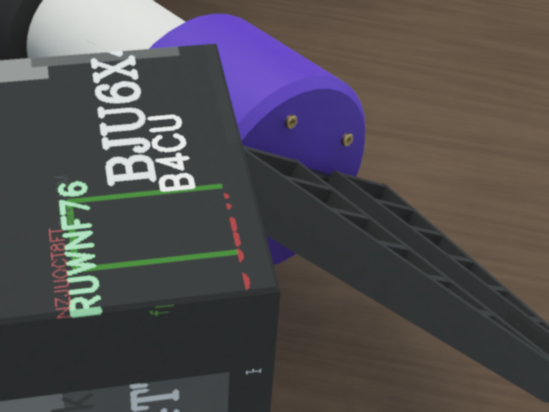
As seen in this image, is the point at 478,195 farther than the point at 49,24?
Yes

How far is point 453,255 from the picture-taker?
0.406 metres

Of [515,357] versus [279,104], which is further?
[279,104]

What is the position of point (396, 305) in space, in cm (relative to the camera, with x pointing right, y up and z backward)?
(3.6, -2.9, -34.8)

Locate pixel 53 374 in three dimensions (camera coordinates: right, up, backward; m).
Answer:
(-0.042, -0.032, -0.223)

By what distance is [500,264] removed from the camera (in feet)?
1.624

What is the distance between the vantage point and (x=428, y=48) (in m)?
0.594

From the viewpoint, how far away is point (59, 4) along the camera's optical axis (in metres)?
0.461

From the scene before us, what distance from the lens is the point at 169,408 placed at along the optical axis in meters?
0.238

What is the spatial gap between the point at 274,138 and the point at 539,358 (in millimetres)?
117

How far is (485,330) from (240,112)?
108mm

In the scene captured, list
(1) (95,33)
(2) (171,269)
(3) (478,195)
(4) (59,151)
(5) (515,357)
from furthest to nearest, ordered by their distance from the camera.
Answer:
1. (3) (478,195)
2. (1) (95,33)
3. (5) (515,357)
4. (4) (59,151)
5. (2) (171,269)

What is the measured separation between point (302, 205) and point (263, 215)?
0.013 metres

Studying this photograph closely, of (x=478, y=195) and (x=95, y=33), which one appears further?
(x=478, y=195)

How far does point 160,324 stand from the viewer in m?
0.218

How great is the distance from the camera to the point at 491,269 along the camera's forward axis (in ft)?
1.618

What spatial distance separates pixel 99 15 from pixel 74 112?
0.210 m

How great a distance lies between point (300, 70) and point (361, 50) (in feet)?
0.648

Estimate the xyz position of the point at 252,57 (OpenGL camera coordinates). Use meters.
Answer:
(-0.007, 0.050, -0.402)

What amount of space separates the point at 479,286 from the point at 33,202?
0.186 meters

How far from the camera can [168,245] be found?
8.81 inches

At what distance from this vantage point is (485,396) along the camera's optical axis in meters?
0.448

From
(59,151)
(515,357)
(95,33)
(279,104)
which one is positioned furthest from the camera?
(95,33)
